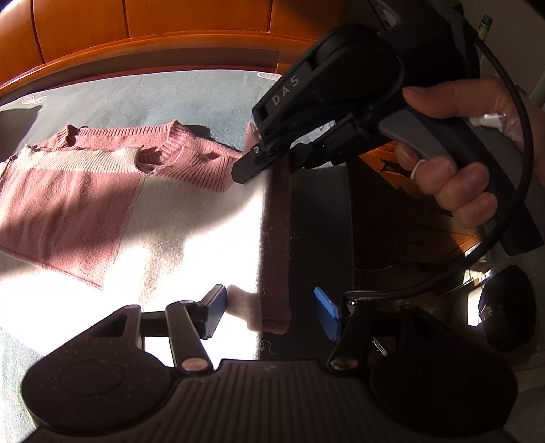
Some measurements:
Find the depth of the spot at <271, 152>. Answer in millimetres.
About 157mm
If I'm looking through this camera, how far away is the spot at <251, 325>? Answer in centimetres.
About 15.4cm
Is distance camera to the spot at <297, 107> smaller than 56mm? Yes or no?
No
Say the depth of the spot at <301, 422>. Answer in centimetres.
About 4.2cm
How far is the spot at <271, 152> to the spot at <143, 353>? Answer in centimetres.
About 13.4cm
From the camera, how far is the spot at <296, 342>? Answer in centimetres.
About 19.2cm
